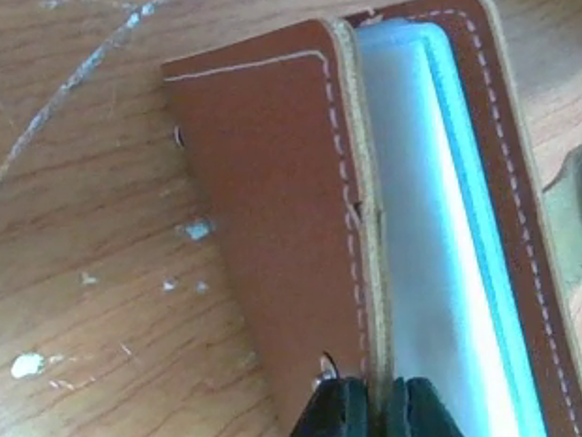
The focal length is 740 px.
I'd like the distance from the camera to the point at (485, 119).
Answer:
About 123 mm
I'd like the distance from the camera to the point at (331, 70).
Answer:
About 100 mm
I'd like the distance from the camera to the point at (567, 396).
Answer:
About 128 mm
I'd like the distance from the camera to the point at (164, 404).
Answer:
About 156 mm
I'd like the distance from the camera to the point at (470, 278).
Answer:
About 118 mm
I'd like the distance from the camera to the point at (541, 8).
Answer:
About 234 mm
